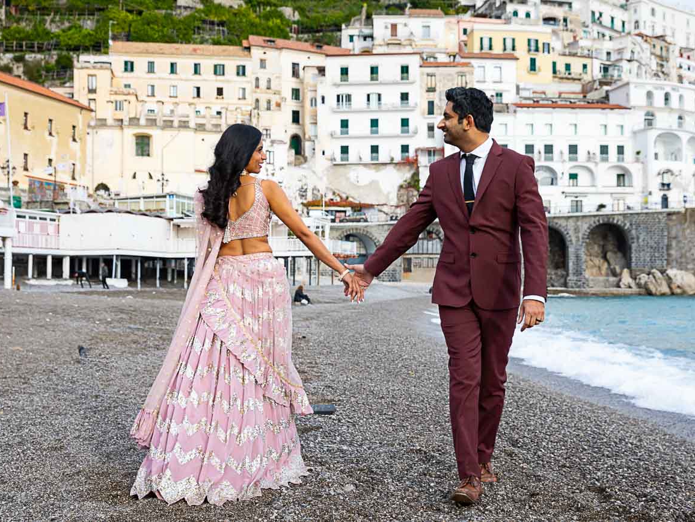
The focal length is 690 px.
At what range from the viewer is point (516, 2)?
74548mm

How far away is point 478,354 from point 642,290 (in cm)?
5010

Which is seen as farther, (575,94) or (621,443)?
(575,94)

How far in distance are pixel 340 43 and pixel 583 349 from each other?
212 ft

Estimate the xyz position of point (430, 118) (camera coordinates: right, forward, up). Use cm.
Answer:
(679, 5658, 1170)

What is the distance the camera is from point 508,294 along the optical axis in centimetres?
366

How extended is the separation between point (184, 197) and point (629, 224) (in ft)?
108

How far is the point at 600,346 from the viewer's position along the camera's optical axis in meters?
14.8

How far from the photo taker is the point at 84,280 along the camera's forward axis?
2971 centimetres

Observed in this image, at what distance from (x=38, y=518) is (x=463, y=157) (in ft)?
9.35

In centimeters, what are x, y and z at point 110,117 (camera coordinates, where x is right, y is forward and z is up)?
(-1874, 5472, 1131)

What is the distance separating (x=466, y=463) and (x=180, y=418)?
152 centimetres

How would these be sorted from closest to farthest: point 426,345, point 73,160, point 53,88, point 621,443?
point 621,443, point 426,345, point 73,160, point 53,88

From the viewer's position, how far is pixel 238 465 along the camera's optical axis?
146 inches

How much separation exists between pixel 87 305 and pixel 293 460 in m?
12.7

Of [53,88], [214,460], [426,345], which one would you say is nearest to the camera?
[214,460]

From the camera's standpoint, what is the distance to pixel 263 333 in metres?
3.94

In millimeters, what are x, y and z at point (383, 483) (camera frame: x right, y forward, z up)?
(203, 3918, -1264)

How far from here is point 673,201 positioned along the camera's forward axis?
189 ft

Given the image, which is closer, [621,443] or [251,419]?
[251,419]

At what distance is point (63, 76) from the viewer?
63613 mm

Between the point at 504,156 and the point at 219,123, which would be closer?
the point at 504,156

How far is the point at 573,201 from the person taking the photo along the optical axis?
55796 millimetres
